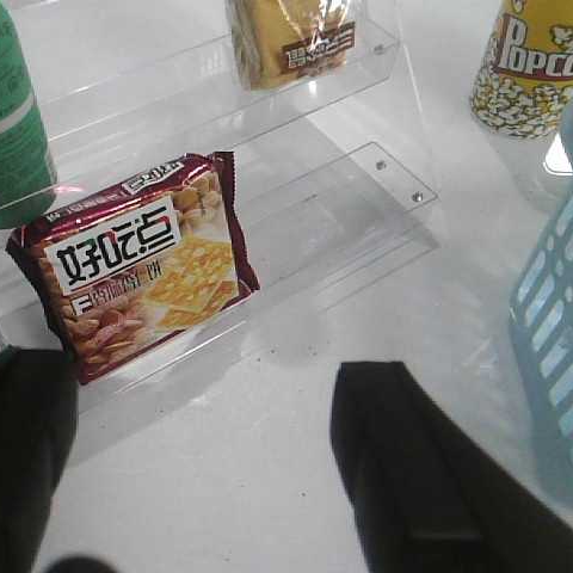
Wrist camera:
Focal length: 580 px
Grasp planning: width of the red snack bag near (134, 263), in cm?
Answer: about 13.2 centimeters
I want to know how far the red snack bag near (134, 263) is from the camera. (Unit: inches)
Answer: about 13.9 inches
